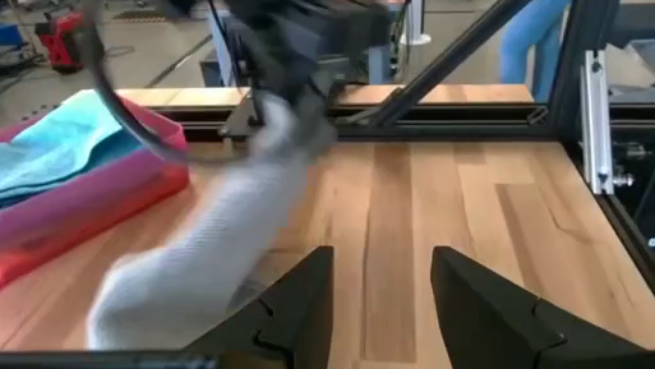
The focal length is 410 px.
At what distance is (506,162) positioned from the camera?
0.465 meters

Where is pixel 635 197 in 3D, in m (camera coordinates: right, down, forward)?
(0.396, 0.016, 0.505)

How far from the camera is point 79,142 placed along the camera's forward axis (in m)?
0.449

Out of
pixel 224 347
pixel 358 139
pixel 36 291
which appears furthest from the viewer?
pixel 358 139

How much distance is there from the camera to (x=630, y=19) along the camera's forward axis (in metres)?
1.723

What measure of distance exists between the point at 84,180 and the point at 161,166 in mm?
71

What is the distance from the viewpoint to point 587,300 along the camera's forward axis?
30.2cm

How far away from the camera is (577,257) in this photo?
13.29 inches

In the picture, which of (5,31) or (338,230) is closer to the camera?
(338,230)

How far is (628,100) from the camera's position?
0.526 metres

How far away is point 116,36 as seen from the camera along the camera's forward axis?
4181 millimetres

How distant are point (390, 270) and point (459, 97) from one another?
1.057ft

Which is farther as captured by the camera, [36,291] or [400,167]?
[400,167]

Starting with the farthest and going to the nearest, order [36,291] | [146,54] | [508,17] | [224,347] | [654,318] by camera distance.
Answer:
[146,54], [508,17], [36,291], [654,318], [224,347]

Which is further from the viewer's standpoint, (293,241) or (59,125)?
(59,125)

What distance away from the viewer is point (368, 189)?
44.8 centimetres

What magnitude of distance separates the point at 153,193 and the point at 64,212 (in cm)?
8.3

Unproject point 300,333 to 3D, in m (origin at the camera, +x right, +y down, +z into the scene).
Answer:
(-0.004, 0.023, 0.062)

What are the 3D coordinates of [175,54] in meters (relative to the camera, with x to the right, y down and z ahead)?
(-1.269, -1.091, 3.566)

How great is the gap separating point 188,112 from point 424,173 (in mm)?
359

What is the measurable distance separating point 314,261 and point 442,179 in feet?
1.251

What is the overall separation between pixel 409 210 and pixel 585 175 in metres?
0.197

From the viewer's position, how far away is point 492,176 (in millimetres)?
446
